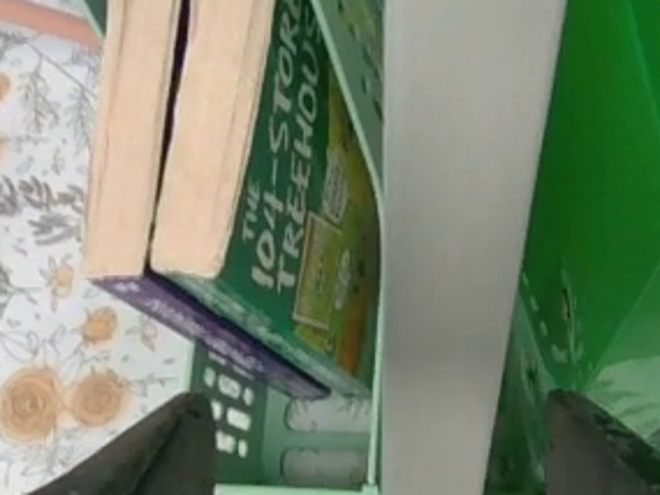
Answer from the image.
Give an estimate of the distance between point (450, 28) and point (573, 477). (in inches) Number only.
2.2
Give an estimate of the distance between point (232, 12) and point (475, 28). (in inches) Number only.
8.5
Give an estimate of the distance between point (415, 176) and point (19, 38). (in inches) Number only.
21.0
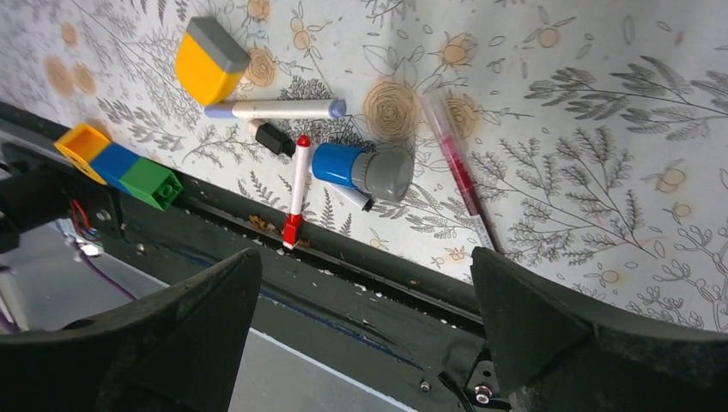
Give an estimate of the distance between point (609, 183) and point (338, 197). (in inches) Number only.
7.1
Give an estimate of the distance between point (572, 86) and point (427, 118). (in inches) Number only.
3.1
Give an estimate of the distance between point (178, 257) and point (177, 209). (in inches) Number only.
2.5
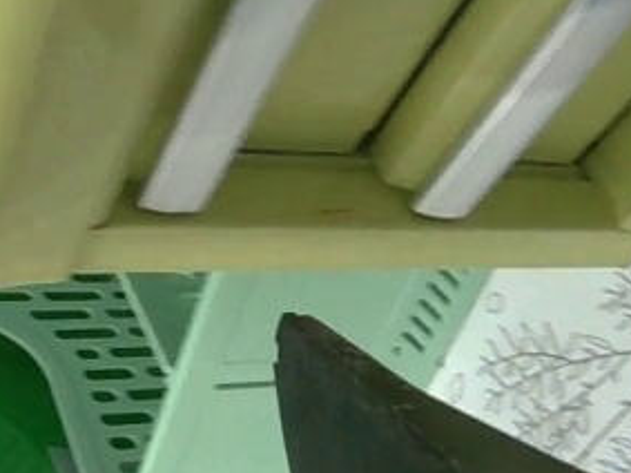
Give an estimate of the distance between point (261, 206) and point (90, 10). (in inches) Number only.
2.6
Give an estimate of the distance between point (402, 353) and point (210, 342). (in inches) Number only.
2.7
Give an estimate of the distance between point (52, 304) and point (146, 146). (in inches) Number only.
10.0
